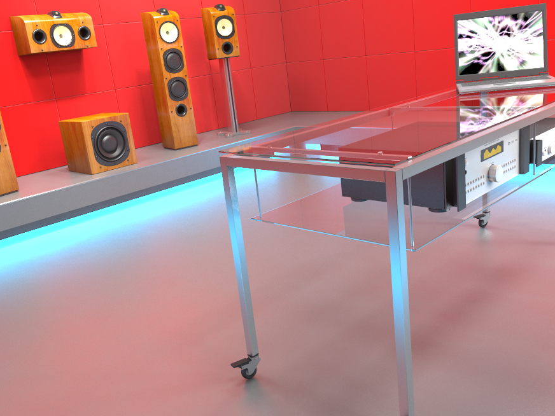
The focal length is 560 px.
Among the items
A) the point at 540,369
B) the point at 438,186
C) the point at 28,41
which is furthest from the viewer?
the point at 28,41

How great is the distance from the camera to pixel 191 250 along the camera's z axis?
9.34 feet

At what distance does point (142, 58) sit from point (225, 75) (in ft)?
2.29

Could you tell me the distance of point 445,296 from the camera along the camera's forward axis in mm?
2064

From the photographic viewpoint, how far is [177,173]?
13.3 feet

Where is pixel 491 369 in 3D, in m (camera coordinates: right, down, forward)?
(0.60, 0.46, 1.60)

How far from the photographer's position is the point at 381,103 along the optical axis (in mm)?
5141

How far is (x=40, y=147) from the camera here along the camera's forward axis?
4.11 m

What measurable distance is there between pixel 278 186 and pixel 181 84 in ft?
3.72

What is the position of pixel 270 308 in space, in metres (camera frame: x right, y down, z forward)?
(-0.03, 0.38, 2.12)

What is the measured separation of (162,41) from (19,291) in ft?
7.51

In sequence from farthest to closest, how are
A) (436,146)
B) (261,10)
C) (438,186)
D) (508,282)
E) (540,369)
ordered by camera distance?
(261,10), (508,282), (540,369), (438,186), (436,146)

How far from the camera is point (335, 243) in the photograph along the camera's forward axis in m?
2.71

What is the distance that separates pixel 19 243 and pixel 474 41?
8.75 feet

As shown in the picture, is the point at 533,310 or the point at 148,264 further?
the point at 148,264

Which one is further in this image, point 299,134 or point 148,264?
point 148,264

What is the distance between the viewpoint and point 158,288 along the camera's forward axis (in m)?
2.42

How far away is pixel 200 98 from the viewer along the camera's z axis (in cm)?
509

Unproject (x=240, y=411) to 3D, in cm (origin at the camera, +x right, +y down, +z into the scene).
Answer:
(-10, 56, 154)

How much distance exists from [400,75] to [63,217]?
3029 mm

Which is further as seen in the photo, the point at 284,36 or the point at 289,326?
the point at 284,36

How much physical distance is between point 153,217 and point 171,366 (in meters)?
1.82

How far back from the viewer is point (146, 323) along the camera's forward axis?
211 centimetres
